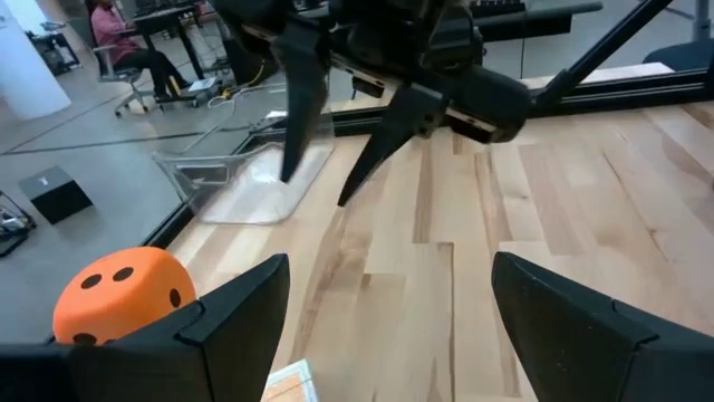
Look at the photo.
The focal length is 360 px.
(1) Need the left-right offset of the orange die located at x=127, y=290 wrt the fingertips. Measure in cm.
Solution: left: 19.6 centimeters
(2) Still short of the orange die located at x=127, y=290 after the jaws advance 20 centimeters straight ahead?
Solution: nope
